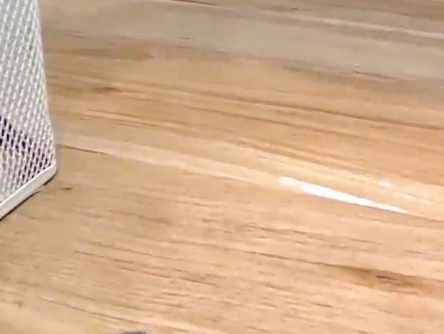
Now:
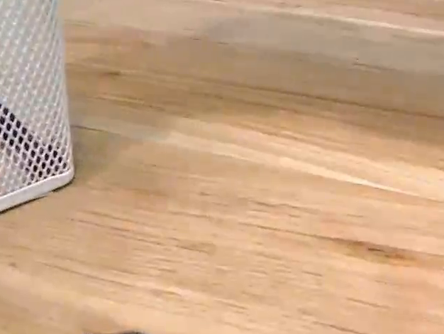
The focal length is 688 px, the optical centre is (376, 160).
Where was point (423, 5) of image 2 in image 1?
[421, 5]
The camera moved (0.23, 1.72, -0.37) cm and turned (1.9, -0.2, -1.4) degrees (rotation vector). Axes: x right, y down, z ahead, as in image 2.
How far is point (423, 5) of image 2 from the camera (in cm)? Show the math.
Same point in image 1: (421, 5)
Lens distortion: small
Corrected for the turn = (421, 5) rotated by (-1.9, 0.2, 1.4) degrees = (427, 30)
Disparity in y = 30 - 5 = 25 px
Pixels from centre = 30 - 160 = -130 px
Depth = (focal length * move down - pixels from centre * move ahead) / disparity = (688 * 1.72 - (-130) * (-0.37)) / 25 = (1183.36 - 48.1) / 25 = 1135.26 / 25 = 45.4 cm
